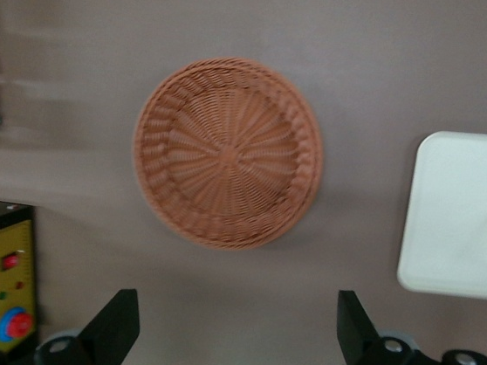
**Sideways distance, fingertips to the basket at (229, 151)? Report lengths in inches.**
Roughly 1.8 in to the left for the basket at (229, 151).

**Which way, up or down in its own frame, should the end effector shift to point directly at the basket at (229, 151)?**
In the end effector's frame, pointing straight at the basket at (229, 151) requires the gripper to move up.

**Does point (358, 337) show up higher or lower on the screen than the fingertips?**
Point (358, 337) is lower in the image.

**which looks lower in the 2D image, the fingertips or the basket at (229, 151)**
The fingertips are lower in the 2D image.

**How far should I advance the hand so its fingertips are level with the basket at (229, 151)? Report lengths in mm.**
About 403 mm.

